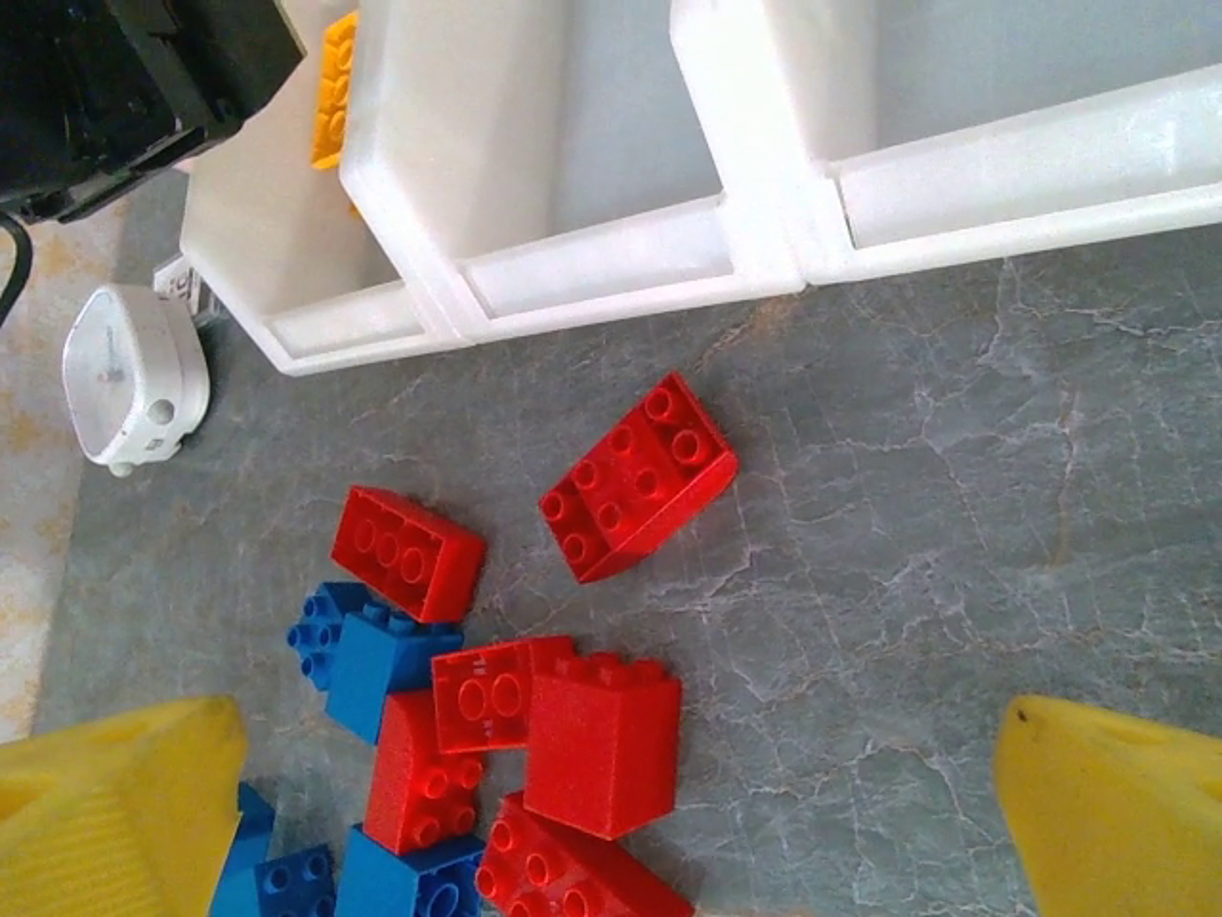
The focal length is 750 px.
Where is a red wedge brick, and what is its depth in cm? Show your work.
Location: (640, 480)
Edge pixels: (563, 554), (711, 418)
Apparent size = √((711 - 563)² + (554 - 418)²) = 201 px
True size ≈ 6.2 cm
Depth = focal length × true size / apparent size = 750 × 6.2 / 201 = 23.1 cm
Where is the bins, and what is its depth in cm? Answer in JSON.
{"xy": [594, 277], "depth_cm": 21.6}
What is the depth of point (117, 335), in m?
0.418
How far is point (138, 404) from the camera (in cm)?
39.5
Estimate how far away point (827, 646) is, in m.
0.199
